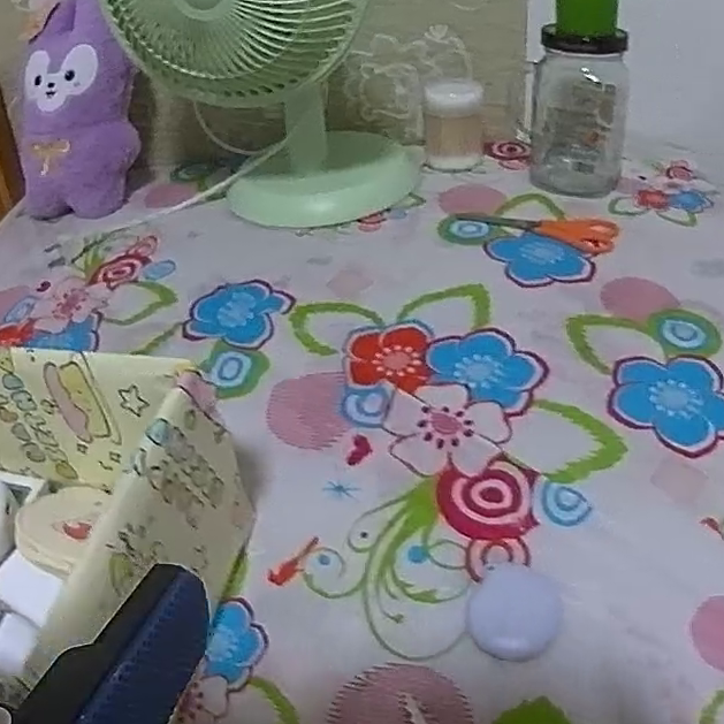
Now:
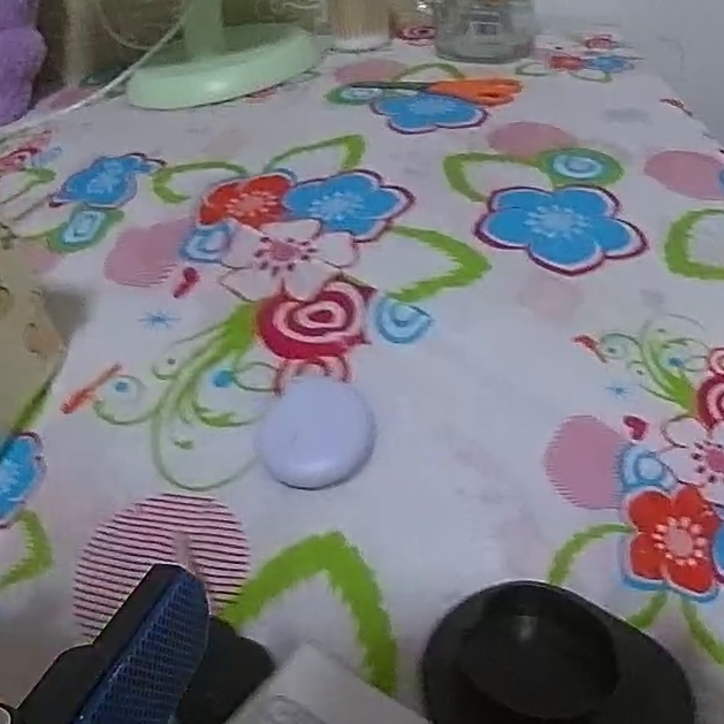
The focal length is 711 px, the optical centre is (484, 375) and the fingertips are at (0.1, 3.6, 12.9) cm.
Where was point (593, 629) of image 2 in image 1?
out of view
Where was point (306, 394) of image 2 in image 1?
[499, 576]
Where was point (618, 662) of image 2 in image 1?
out of view
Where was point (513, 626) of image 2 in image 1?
out of view
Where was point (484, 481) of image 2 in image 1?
[648, 652]
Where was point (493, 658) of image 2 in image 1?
out of view
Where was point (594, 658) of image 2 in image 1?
out of view
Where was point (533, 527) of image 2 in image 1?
[688, 688]
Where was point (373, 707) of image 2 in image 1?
out of view
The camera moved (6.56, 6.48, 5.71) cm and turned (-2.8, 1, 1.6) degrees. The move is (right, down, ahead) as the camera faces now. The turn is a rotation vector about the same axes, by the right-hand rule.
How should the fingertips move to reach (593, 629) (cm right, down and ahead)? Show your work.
In image 1: out of view, so can't triangulate
Estimated depth ≈ 16.4 cm
Right of the camera ≈ 2.7 cm
Down from the camera ≈ 6.2 cm
Offset = (right, down, depth) - fingertips = (2.7, 6.2, 16.4) - (0.1, 3.6, 12.9) = (2.6, 2.6, 3.5) cm
If I closed now, would that point be between the fingertips? no
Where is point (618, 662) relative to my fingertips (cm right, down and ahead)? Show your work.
In image 1: out of view, so can't triangulate
Estimated depth ≈ 15.8 cm
Right of the camera ≈ 3.2 cm
Down from the camera ≈ 6.9 cm
Offset = (right, down, depth) - fingertips = (3.2, 6.9, 15.8) - (0.1, 3.6, 12.9) = (3.1, 3.3, 2.9) cm
If I closed now, would that point be between the fingertips? no
